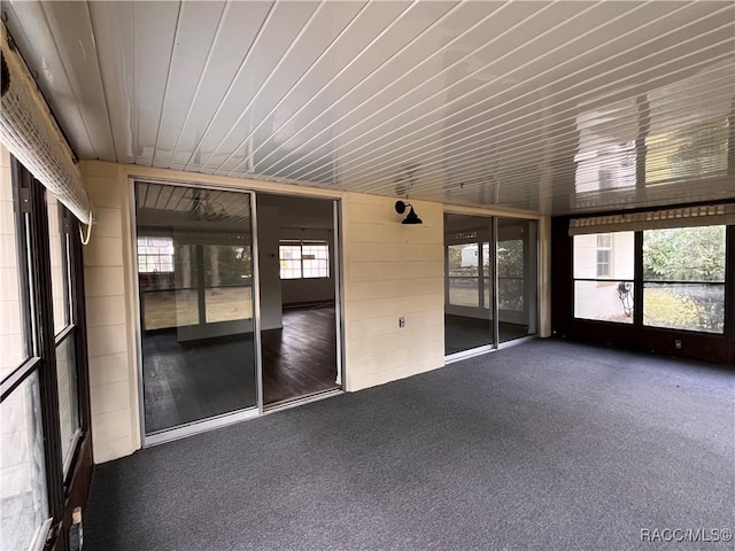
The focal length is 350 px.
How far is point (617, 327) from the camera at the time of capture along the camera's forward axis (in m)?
5.65

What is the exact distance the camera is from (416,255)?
4.57 metres

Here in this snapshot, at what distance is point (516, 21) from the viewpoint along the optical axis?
119 cm

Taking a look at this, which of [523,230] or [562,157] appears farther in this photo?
[523,230]

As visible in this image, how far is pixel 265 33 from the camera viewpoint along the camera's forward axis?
122 centimetres

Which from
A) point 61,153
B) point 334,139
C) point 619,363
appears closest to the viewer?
point 61,153

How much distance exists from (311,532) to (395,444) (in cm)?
102

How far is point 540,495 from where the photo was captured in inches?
84.7

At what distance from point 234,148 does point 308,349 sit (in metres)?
3.87

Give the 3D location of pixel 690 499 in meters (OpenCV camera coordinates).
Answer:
(1.95, 1.35, 2.10)

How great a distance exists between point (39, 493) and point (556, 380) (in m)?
4.55

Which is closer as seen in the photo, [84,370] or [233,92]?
[233,92]

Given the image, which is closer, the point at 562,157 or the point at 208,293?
the point at 562,157

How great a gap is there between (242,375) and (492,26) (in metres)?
3.42

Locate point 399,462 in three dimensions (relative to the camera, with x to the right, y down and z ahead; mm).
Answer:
(231, 1364, 2545)

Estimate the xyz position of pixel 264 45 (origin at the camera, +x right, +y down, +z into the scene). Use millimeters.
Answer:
(-379, -849, 1283)

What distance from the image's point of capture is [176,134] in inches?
85.0

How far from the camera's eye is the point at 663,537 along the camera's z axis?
1.83m

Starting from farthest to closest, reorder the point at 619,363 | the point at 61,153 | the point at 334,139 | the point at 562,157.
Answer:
1. the point at 619,363
2. the point at 562,157
3. the point at 334,139
4. the point at 61,153

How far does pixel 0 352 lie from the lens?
1.35 metres

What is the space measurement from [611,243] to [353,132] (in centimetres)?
547

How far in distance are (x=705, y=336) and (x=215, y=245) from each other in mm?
6331

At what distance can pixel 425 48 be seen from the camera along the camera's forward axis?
134 centimetres
